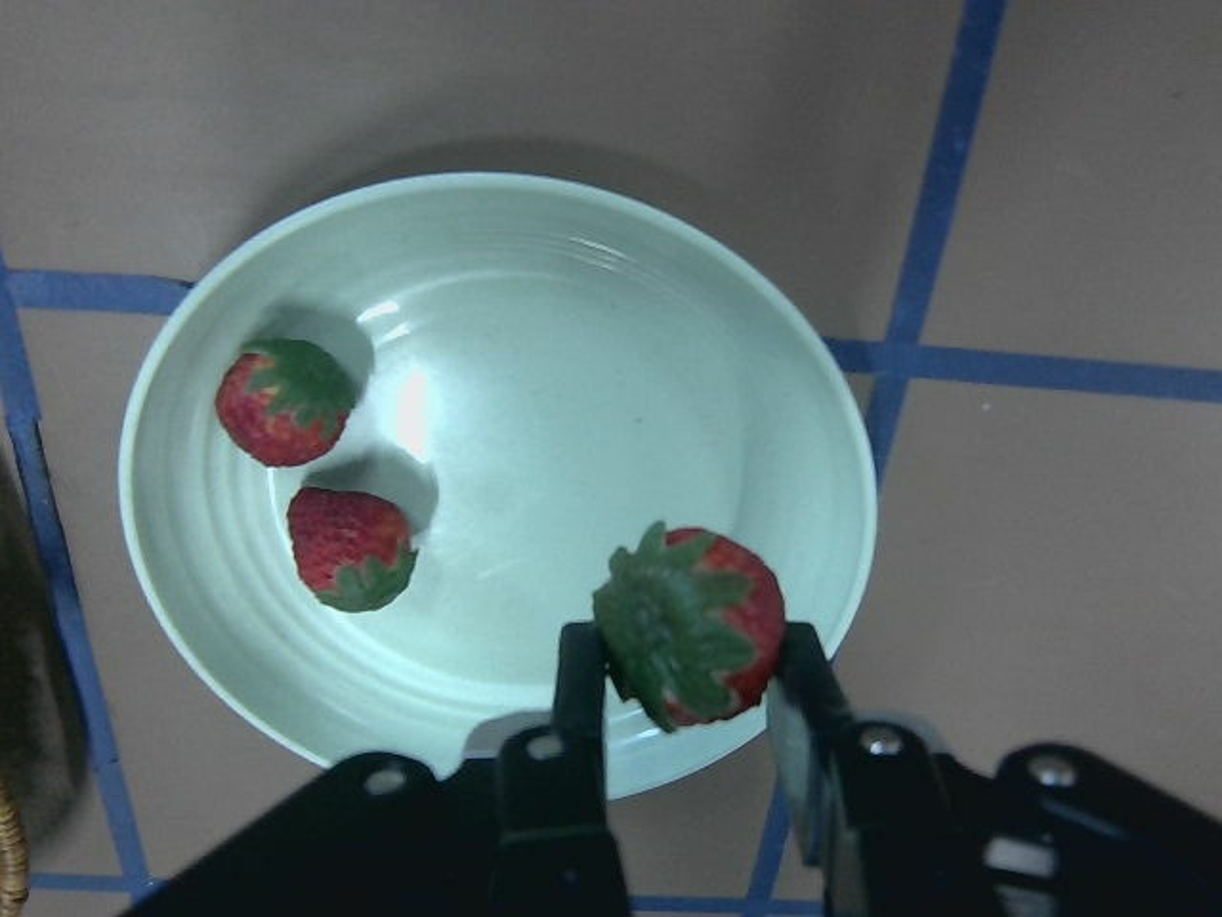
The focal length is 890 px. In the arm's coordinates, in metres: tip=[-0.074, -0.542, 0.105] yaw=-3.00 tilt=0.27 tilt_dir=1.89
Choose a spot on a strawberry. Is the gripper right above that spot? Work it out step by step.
Strawberry: pixel (690, 610)
Going straight down, the gripper lands at: (656, 434)
Error right in the picture ~ -0.002 m
Error up in the picture ~ 0.024 m (as if seen from straight overhead; perspective puts the point's pixel below the landing spot)
Picture right, in the arm's axes = (cos(yaw), sin(yaw)) = (cos(-3.00), sin(-3.00)) = (-0.990, -0.141)
Picture up, in the arm's axes = (-sin(yaw), cos(yaw)) = (0.141, -0.990)
Move = error right * picture right + error up * picture up = -0.002 * (-0.990, -0.141) + 0.024 * (0.141, -0.990) = (0.005, -0.023) m
Target = tip + move = (-0.074, -0.542) + (0.005, -0.023) = (-0.069, -0.565) m
Length of the move = sqrt(0.005**2 + (-0.023)**2) = 0.024 m
Lined up (within 0.02 m)? 0.024 >= 0.02, so no
